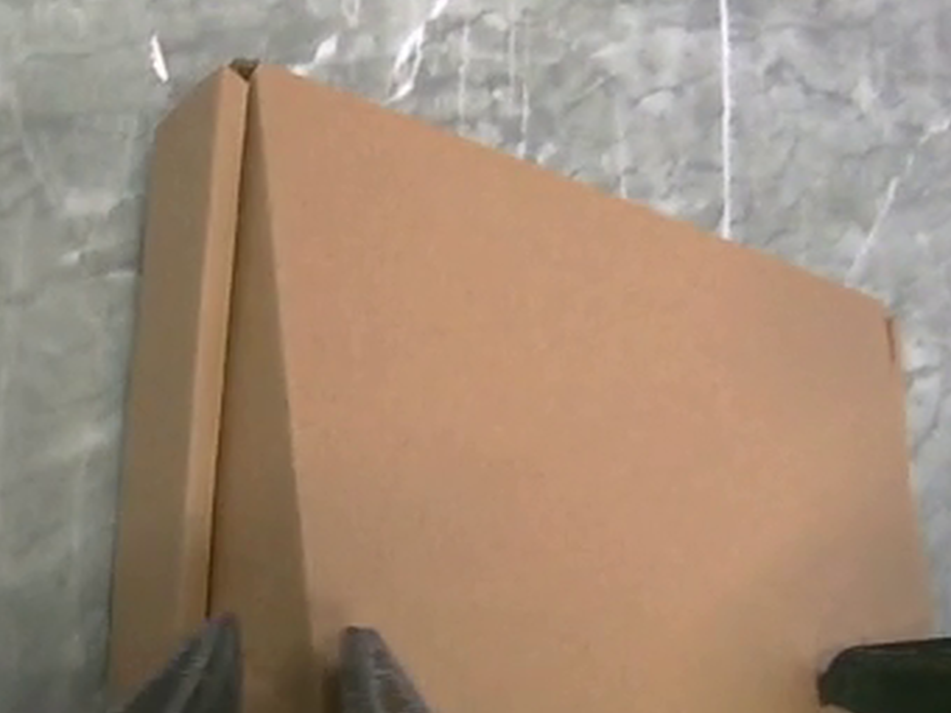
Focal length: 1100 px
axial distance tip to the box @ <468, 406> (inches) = 2.0
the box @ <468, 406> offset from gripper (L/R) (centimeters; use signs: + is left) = -2.8
